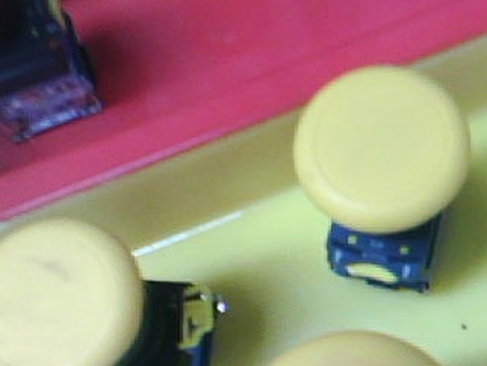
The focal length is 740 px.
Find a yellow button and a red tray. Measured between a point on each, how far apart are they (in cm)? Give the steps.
Yellow button: at (380, 136), depth ≈ 16.0 cm
Red tray: at (212, 38), depth ≈ 25.6 cm
Difference across the image ≈ 7.1 cm
Depth difference = 25.6 − 16.0 = 9.6 cm
Distance = √(difference across the image² + depth difference²) = √(7.1² + 9.6²) = 11.9 cm
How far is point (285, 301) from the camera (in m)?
0.23
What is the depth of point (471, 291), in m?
0.22
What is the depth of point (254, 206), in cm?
23.8
